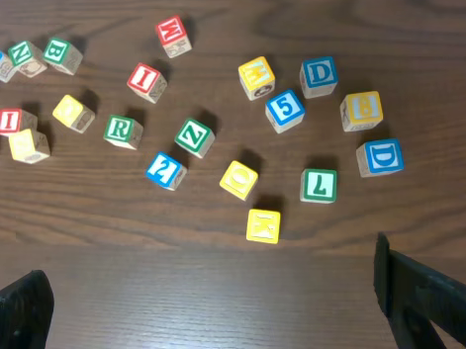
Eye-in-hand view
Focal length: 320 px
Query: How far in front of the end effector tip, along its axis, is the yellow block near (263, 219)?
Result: 0.192 meters
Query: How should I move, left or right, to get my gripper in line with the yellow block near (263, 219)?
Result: right
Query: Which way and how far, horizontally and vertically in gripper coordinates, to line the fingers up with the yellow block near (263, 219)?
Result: right 0.058 meters; down 0.103 meters
